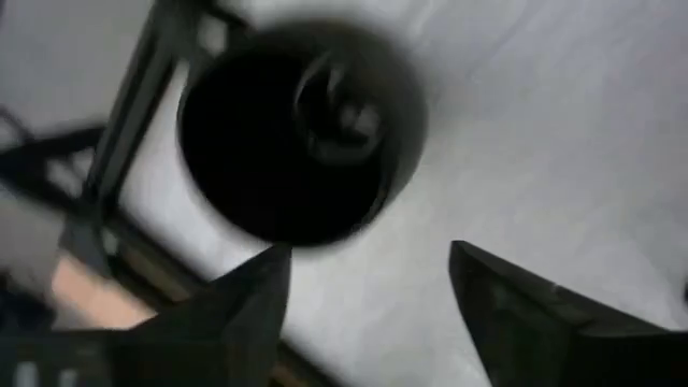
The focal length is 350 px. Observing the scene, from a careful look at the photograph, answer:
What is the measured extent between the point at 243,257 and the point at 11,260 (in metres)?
2.441

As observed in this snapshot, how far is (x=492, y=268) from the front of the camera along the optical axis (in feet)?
0.264

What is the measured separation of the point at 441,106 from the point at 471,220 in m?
0.081

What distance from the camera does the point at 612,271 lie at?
0.748ft

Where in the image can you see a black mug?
(296, 128)

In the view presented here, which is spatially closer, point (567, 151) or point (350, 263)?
point (567, 151)

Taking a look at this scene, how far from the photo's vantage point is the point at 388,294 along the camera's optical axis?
283mm

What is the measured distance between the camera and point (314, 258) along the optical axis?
0.940 ft

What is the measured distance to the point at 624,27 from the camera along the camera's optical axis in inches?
6.85

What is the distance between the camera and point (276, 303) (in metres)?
0.079

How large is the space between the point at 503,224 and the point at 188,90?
204 mm

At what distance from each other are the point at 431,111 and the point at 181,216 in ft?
0.748

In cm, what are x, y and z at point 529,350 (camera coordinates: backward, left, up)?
(-6.7, -3.6, -3.0)

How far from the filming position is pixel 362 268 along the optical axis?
0.279m

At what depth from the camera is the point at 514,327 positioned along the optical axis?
72 millimetres

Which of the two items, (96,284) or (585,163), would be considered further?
(96,284)

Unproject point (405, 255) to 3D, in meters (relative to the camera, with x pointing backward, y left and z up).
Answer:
(-0.263, -0.045, -0.044)

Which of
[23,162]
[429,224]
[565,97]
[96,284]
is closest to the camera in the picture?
[565,97]
